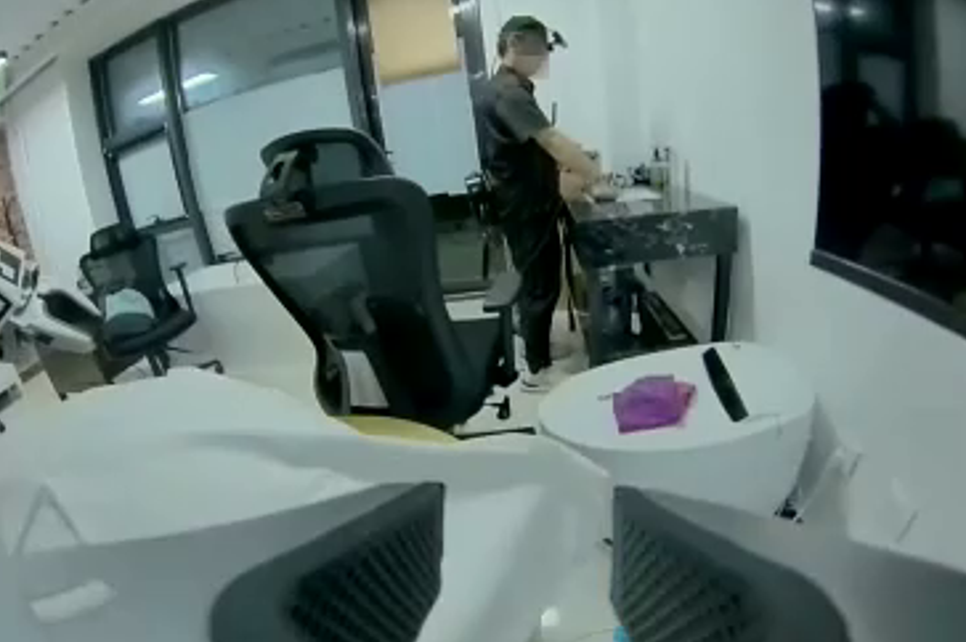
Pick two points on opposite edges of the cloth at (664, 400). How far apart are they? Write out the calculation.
Actual size: about 19.2 cm
Opposite edges: (613, 409), (694, 395)
Size in pixels = sqrt((694 - 613)^2 + (409 - 395)^2) = 82 px
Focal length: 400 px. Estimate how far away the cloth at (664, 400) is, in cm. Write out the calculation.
Depth = focal length * actual size / size in pixels = 400 * 19.2 / 82 = 93.7 cm
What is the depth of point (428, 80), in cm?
248.1
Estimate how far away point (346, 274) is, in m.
0.807
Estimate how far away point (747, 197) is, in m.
1.086
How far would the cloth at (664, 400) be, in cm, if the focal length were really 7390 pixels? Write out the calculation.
Depth = focal length * actual size / size in pixels = 7390 * 19.2 / 82 = 1730.3 cm
